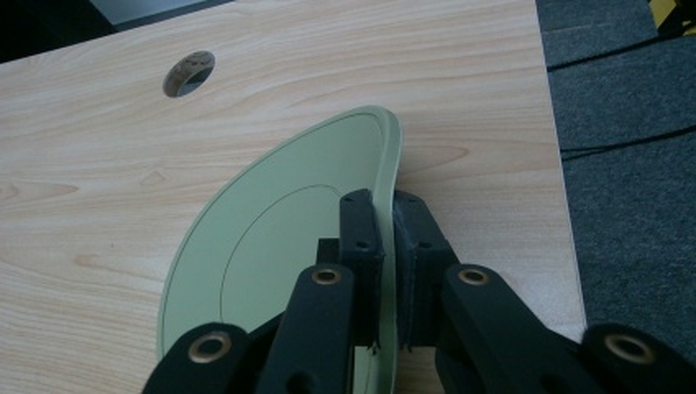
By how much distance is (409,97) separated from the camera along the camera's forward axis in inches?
7.83

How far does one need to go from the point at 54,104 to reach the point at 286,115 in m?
0.270

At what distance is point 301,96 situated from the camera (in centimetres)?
22.8

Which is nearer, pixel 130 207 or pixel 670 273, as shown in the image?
pixel 130 207

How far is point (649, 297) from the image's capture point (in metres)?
0.644

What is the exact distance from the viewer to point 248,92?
0.248m

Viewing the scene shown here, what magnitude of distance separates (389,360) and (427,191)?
0.324 feet

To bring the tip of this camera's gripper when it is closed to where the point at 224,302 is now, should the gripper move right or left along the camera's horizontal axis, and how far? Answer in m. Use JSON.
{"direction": "left", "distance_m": 0.068}

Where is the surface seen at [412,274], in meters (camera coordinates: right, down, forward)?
(0.014, 0.017, 0.079)

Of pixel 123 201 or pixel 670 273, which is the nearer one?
pixel 123 201

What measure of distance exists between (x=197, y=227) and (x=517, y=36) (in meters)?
0.205

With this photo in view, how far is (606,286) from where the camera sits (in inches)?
26.55

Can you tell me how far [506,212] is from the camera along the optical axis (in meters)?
0.152

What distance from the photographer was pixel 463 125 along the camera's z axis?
0.586ft

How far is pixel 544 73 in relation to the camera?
178 mm

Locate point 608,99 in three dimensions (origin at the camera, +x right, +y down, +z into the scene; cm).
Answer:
(61.8, -23.1, 83.8)

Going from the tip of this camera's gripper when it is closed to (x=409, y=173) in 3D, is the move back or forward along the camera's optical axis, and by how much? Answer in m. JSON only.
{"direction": "forward", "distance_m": 0.064}

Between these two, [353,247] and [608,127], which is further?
[608,127]

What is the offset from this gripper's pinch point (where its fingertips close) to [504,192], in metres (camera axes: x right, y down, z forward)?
(0.060, -0.008, 0.044)

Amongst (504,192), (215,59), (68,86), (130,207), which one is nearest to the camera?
(504,192)

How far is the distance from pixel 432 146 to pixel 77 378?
0.219 metres

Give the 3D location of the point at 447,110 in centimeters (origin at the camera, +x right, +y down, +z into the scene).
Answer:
(5.2, -4.5, 18.6)

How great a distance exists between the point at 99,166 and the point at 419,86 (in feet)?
0.789

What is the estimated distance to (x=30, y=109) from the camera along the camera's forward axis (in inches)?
13.81

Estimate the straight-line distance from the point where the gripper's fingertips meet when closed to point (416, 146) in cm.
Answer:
8.1

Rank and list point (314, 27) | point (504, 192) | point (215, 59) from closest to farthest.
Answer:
1. point (504, 192)
2. point (314, 27)
3. point (215, 59)

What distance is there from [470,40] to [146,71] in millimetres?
267
